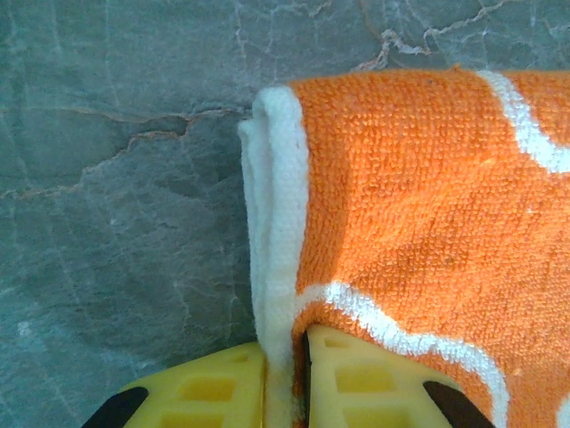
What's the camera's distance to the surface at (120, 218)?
approx. 7.9 cm

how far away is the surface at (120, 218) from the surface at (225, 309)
approx. 3.4 cm

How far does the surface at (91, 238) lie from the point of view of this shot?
approx. 7.8 cm

